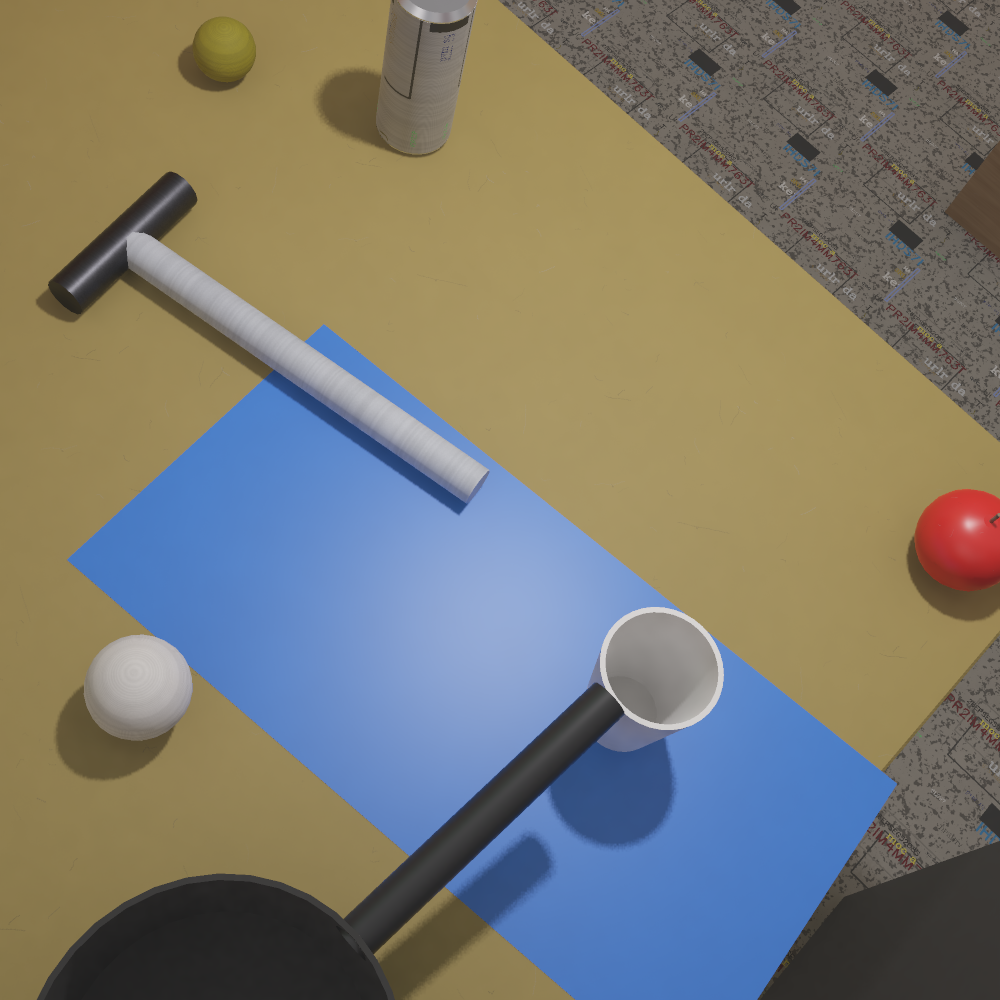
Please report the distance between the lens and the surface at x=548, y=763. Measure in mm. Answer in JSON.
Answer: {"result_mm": 655}
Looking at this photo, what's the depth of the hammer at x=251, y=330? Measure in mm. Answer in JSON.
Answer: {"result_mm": 831}
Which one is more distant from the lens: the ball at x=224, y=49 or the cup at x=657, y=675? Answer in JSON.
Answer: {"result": "ball"}
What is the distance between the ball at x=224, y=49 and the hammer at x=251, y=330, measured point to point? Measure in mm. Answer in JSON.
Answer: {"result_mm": 211}
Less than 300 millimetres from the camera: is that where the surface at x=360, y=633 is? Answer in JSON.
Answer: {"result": false}
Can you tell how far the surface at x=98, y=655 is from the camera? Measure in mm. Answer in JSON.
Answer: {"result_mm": 715}
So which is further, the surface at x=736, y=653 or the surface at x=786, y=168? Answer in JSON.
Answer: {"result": "surface at x=786, y=168"}
